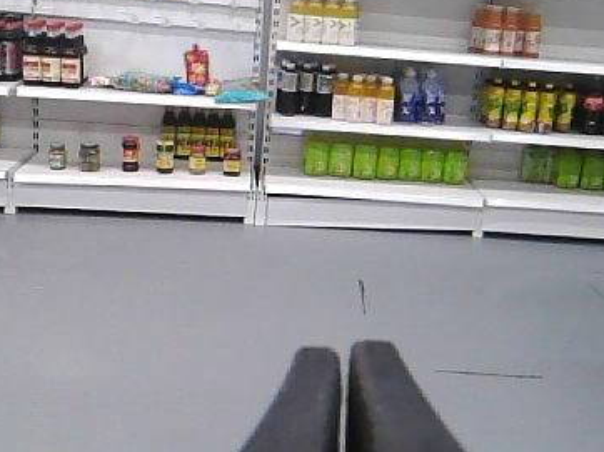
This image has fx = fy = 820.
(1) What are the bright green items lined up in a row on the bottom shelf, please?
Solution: Green drink packs or containers
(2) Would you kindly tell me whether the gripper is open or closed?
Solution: The gripper looks closed, or very nearly so.
(3) What is the depth value of the bare grey floor @ 166,331 in metres?
Solution: About 2.37 meters
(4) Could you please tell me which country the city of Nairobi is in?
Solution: Kenya
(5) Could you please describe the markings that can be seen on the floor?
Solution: Thin dark lines
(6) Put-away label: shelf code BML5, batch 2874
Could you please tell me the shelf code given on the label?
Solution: BML5
